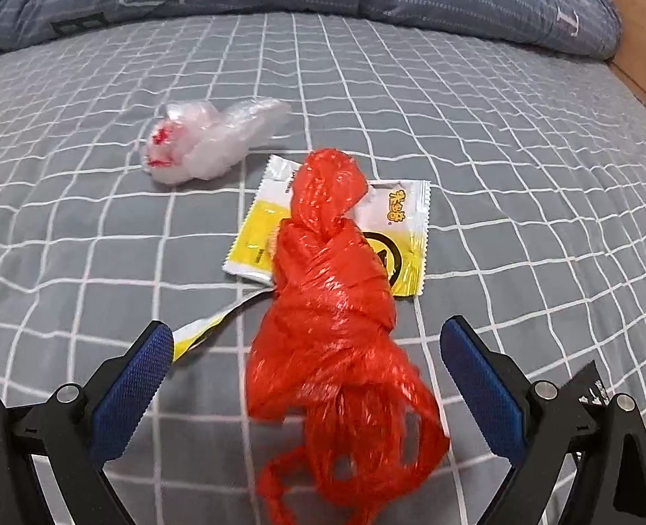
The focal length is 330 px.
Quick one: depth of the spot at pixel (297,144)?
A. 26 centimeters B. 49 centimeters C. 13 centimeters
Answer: A
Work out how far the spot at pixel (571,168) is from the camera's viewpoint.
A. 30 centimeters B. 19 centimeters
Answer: A
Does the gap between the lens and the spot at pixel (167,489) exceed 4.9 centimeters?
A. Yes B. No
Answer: A
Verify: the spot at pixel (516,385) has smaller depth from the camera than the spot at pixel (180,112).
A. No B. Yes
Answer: B
